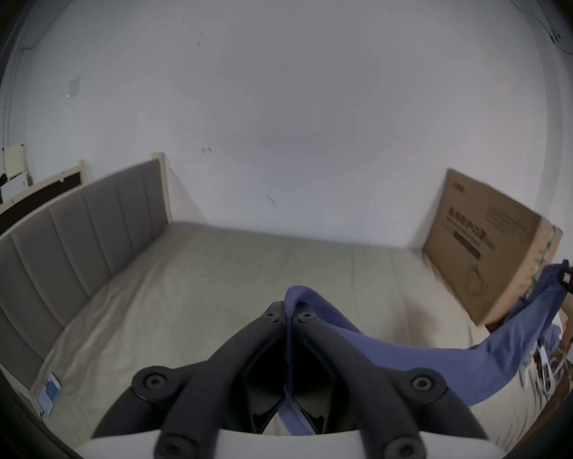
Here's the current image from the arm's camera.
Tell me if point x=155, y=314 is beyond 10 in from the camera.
yep
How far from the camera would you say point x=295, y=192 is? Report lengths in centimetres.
88.9 cm, roughly.
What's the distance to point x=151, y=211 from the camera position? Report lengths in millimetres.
Its depth is about 843 mm.
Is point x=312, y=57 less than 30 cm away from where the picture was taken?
nope
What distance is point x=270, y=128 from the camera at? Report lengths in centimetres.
It's about 75.3 cm away.
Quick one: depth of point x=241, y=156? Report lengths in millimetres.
Its depth is about 815 mm.
